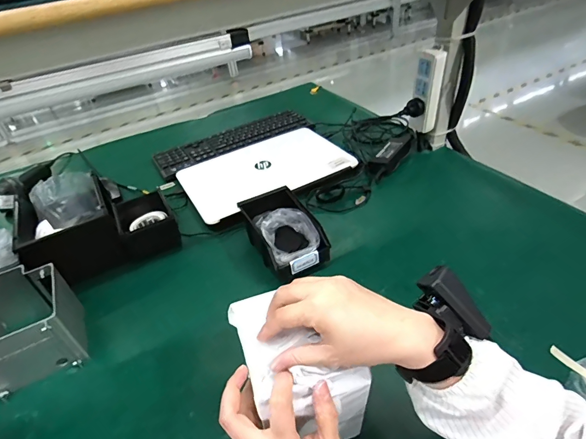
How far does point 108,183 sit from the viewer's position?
2.892 feet

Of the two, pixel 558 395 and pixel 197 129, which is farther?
pixel 197 129

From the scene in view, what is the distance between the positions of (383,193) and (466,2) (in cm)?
36.9

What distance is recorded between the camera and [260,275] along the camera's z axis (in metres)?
0.641

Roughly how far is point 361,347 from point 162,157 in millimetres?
831

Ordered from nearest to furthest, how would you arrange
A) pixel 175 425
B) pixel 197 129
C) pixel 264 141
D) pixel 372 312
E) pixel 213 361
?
pixel 372 312, pixel 175 425, pixel 213 361, pixel 264 141, pixel 197 129

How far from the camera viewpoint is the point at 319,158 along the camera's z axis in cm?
87.2

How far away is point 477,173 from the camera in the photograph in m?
0.824

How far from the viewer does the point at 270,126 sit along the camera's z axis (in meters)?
1.045

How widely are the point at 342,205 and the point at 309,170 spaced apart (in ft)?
0.441

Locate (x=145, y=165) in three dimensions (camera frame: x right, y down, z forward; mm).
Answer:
(-425, -156, 1065)

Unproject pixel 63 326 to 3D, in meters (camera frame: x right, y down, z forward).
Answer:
(-0.321, 0.150, 0.505)

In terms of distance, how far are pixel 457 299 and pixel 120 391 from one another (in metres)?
0.454

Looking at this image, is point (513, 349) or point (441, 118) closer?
point (513, 349)

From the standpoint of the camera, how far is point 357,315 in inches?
11.80

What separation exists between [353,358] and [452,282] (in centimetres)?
11.6

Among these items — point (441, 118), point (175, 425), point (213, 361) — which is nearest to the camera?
point (175, 425)

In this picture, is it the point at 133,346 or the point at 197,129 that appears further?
the point at 197,129

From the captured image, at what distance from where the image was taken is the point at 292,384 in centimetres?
31.9

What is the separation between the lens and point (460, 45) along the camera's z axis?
0.753 metres

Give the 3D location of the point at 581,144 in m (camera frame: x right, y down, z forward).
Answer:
(1.766, -0.460, 2.333)

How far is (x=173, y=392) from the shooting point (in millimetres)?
495

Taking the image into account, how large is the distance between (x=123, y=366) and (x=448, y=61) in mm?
811
